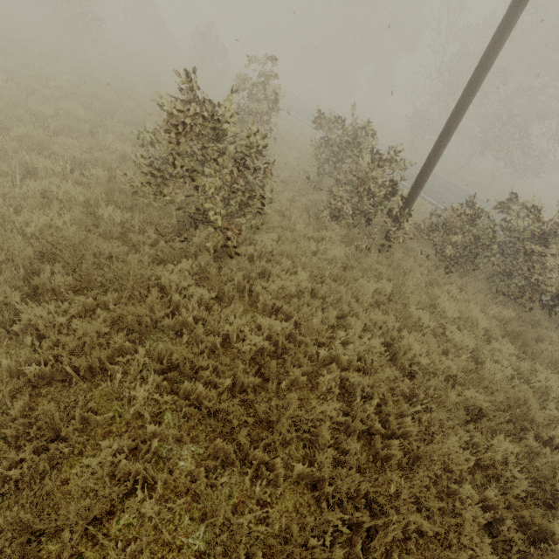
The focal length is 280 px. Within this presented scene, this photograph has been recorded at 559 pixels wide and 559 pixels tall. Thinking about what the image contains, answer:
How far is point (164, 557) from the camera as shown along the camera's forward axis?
2.60 metres

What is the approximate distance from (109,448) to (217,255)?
12.9 ft

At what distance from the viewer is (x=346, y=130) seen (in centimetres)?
828

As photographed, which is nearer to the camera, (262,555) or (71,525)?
(71,525)

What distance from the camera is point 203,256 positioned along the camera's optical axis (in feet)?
17.8

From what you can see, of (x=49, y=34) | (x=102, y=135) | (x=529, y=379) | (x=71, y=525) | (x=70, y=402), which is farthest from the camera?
(x=49, y=34)

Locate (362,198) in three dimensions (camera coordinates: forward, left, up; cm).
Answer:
(742, -219, 214)

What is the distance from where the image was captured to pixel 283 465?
3369 millimetres

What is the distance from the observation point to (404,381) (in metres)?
4.79

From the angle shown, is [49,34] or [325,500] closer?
[325,500]

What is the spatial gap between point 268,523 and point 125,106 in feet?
42.4

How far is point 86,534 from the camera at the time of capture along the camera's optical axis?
2.56 metres

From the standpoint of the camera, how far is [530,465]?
396 centimetres

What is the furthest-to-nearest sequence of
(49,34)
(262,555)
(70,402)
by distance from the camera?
1. (49,34)
2. (70,402)
3. (262,555)

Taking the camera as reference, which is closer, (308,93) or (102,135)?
(102,135)

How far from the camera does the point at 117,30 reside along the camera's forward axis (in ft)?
84.1

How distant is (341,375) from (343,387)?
25 centimetres

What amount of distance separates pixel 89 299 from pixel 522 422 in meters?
7.33

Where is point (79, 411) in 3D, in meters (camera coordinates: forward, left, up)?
(2.98, 2.13, -1.41)

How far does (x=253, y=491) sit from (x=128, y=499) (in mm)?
1259

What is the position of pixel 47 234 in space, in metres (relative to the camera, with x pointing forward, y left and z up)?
(4.25, 3.53, 0.68)

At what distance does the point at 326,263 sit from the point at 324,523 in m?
4.52

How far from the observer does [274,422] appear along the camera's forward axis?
3.68 metres
